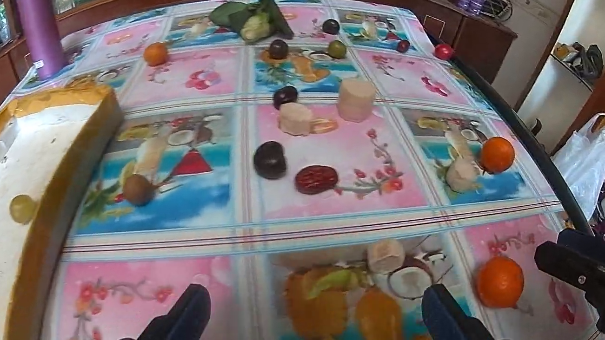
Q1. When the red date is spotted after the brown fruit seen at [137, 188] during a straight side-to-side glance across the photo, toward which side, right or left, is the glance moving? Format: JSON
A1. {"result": "right"}

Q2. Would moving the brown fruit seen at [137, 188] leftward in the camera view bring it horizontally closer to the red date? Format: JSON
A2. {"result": "no"}

